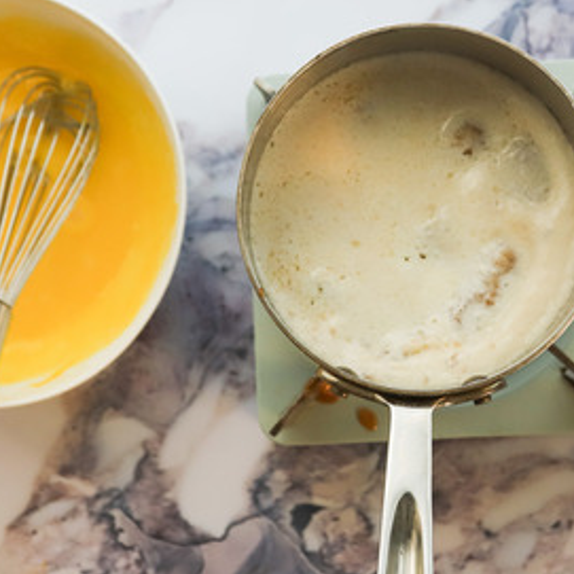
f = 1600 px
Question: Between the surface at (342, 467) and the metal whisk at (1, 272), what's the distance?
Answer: The actual distance between the surface at (342, 467) and the metal whisk at (1, 272) is close to 21.5 centimeters.

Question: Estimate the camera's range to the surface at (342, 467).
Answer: Judging by eye, the surface at (342, 467) is 87.5 centimeters from the camera.

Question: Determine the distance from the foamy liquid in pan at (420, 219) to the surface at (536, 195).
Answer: The foamy liquid in pan at (420, 219) and the surface at (536, 195) are 6.0 centimeters apart.

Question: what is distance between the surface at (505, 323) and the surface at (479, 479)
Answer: The 3D distance between the surface at (505, 323) and the surface at (479, 479) comes to 13.4 centimeters.

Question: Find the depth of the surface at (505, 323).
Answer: The depth of the surface at (505, 323) is 77.7 centimeters.

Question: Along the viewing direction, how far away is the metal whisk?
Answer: The estimated depth of the metal whisk from the camera is 80.5 centimeters.

